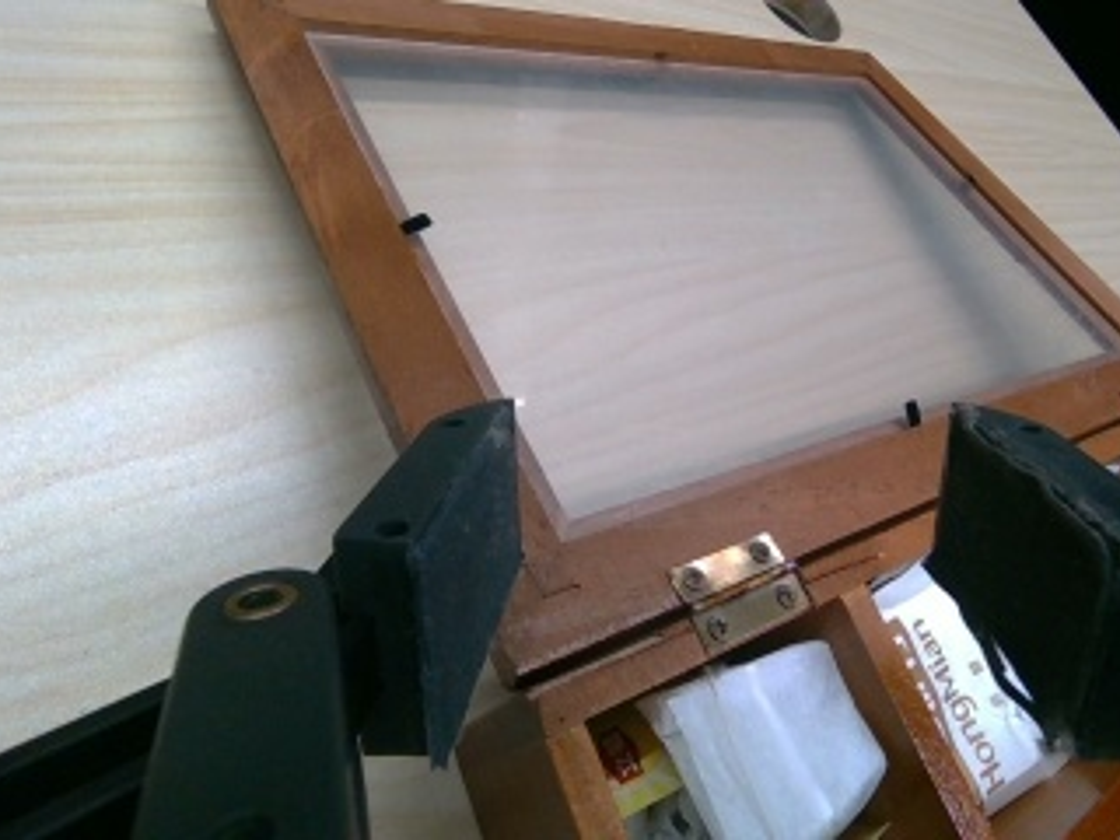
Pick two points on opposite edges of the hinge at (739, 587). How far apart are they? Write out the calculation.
Actual size: about 1.6 cm
Opposite edges: (722, 550), (760, 633)
Apparent size = sqrt((760 - 722)^2 + (633 - 550)^2) = 91 px
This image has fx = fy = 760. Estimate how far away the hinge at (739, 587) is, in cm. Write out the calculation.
Distance = focal length * actual size / apparent size = 760 * 1.6 / 91 = 13.4 cm
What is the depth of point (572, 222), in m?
0.23
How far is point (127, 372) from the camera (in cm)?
15.2
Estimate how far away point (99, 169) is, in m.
0.17
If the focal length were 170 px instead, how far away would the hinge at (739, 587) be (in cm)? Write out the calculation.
Distance = focal length * actual size / apparent size = 170 * 1.6 / 91 = 3.0 cm
